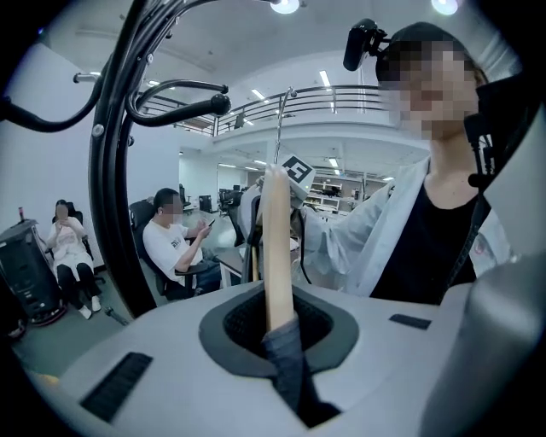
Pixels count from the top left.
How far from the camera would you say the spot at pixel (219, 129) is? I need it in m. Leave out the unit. 4.16
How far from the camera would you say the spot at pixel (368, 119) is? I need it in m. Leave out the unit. 1.85
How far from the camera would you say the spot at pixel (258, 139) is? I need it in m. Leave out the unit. 3.18
